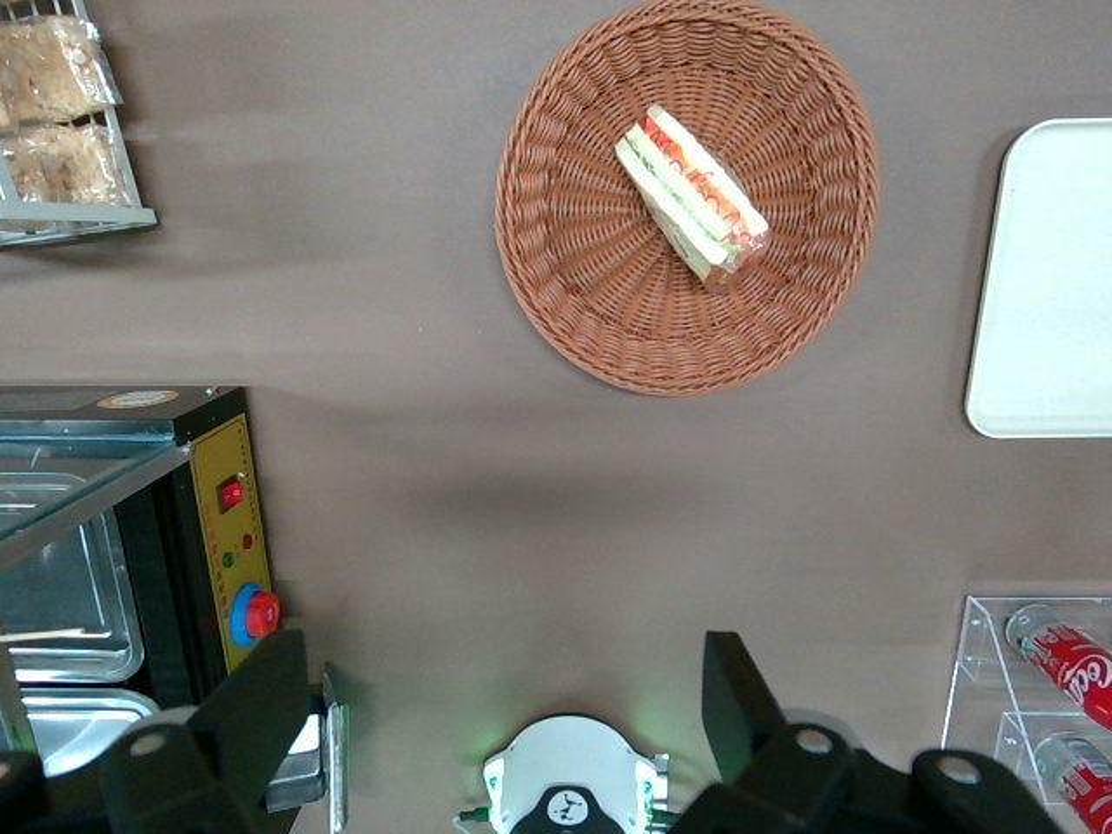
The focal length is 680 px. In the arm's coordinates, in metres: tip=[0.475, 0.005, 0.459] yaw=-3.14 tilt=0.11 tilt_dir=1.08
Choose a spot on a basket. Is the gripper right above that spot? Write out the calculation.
Basket: at (574, 296)
Spot straight below the gripper: (568, 361)
Gap right in the image ≈ 0.004 m
Gap up in the image ≈ 0.050 m
Image right, in the arm's axes = (cos(yaw), sin(yaw)) = (cos(-3.14), sin(-3.14)) = (-1.000, -0.002)
Image up, in the arm's axes = (-sin(yaw), cos(yaw)) = (0.002, -1.000)
Move = gap right × image right + gap up × image up = 0.004 × (-1.000, -0.002) + 0.050 × (0.002, -1.000) = (-0.004, -0.050) m
Goal = tip + move = (0.475, 0.005) + (-0.004, -0.050) = (0.471, -0.045) m
Distance to move = √((-0.004)² + (-0.050)²) = 0.050 m
Lined up (within 0.02 m)? 0.050 ≥ 0.02, so no
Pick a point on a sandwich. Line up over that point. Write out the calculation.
Sandwich: at (690, 197)
Spot straight below the gripper: (568, 361)
Gap right in the image ≈ 0.088 m
Gap up in the image ≈ 0.125 m
Image right, in the arm's axes = (cos(yaw), sin(yaw)) = (cos(-3.14), sin(-3.14)) = (-1.000, -0.002)
Image up, in the arm's axes = (-sin(yaw), cos(yaw)) = (0.002, -1.000)
Move = gap right × image right + gap up × image up = 0.088 × (-1.000, -0.002) + 0.125 × (0.002, -1.000) = (-0.088, -0.125) m
Goal = tip + move = (0.475, 0.005) + (-0.088, -0.125) = (0.387, -0.120) m
Distance to move = √((-0.088)² + (-0.125)²) = 0.153 m
Already lined up (within 0.02 m)? 0.153 ≥ 0.02, so no
